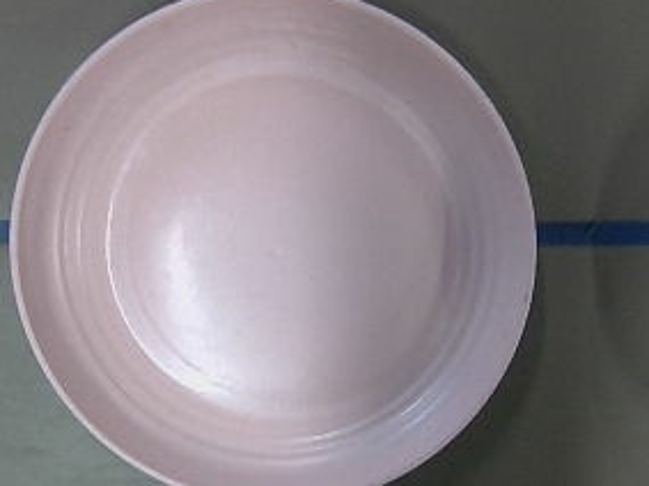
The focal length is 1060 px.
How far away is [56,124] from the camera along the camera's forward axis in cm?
41.1

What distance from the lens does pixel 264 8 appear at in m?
0.413

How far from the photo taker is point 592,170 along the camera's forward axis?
432 mm

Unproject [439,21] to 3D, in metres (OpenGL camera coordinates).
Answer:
(0.045, 0.086, -0.428)

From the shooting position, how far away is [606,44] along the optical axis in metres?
0.428

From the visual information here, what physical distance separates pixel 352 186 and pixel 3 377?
0.166 m

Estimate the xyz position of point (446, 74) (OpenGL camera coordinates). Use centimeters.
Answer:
(4.6, 6.3, -41.2)

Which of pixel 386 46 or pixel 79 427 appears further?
pixel 79 427

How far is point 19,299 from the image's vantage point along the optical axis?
41.3cm

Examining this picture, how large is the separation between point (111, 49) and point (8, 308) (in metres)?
0.116

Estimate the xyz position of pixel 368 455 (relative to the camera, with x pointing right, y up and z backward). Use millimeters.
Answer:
(18, -87, -430)

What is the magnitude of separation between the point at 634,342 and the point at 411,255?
10.0cm

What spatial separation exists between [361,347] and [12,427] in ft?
0.496

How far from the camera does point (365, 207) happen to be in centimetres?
43.3

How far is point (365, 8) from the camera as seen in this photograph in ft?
1.341

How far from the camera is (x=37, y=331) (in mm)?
417

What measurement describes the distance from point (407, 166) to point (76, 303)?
5.62 inches

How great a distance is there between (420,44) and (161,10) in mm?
97

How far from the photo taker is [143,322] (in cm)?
43.3
